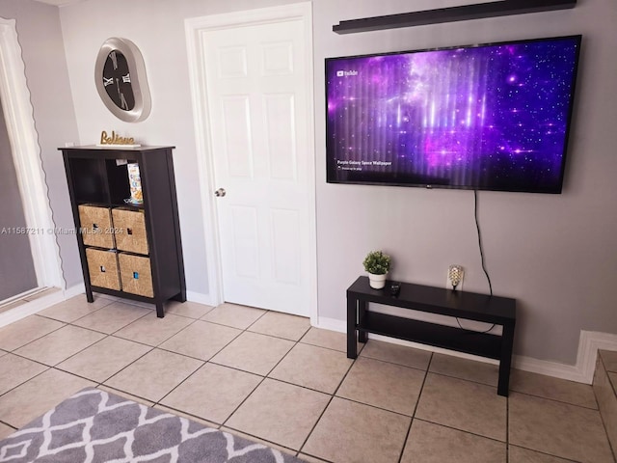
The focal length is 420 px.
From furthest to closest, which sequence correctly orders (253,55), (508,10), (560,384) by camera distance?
(253,55)
(560,384)
(508,10)

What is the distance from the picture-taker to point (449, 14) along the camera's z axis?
2.05 meters

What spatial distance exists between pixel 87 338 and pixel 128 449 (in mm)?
1253

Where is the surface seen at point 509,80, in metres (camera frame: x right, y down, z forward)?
(0.98, -0.73, 2.03)

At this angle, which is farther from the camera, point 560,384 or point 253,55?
point 253,55

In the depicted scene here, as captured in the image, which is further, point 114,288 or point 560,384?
point 114,288

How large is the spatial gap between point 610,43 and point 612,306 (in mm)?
1292

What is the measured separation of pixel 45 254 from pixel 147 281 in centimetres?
107

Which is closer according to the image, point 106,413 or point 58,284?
point 106,413

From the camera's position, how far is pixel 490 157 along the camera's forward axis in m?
2.15

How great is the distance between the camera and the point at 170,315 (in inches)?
127

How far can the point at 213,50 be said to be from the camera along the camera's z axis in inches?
115

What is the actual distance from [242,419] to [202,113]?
6.80ft

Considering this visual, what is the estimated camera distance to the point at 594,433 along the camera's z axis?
196 centimetres

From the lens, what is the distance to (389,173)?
2.41 metres

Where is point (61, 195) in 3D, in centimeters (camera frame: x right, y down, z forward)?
(-208, -30, 351)

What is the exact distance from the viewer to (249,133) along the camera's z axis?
9.75ft

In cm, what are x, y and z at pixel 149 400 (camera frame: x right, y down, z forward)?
(-86, 92, 226)

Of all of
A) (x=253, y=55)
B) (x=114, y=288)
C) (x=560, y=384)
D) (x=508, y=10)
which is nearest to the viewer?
(x=508, y=10)

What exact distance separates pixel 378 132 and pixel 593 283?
54.7 inches

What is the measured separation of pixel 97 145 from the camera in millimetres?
3389

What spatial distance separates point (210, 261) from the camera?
3.33 m

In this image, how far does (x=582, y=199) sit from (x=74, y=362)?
3077 mm
